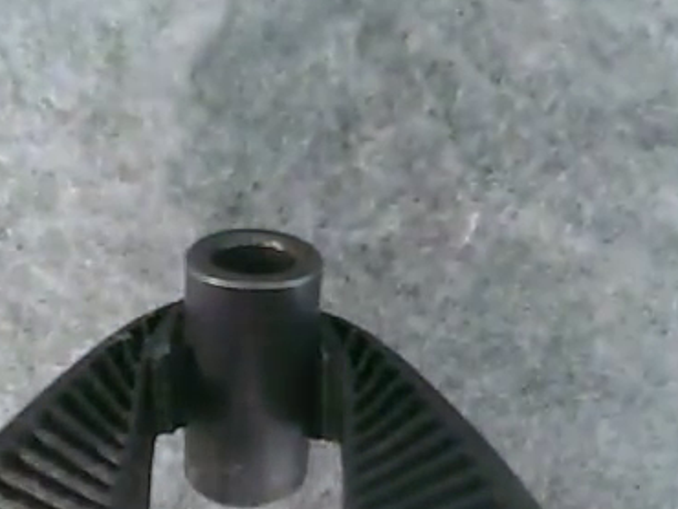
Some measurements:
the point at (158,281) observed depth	13.6 centimeters
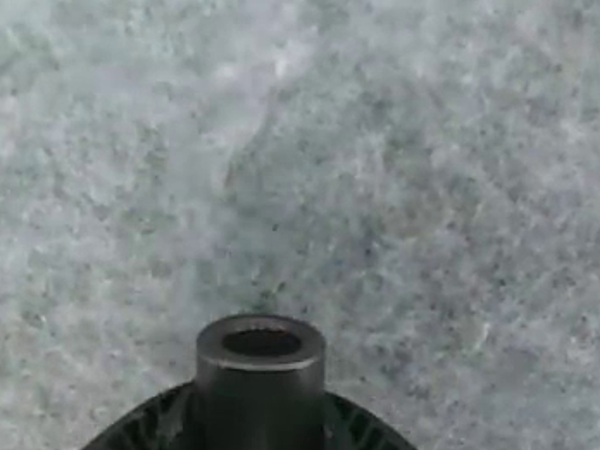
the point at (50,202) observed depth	13.1 centimeters
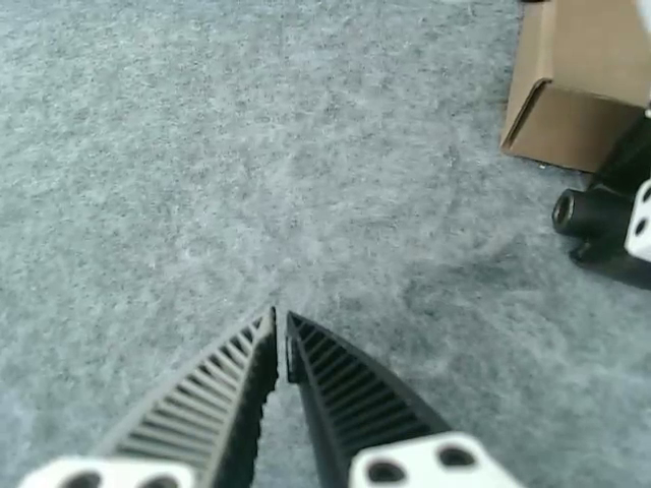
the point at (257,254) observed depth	19.0 centimeters
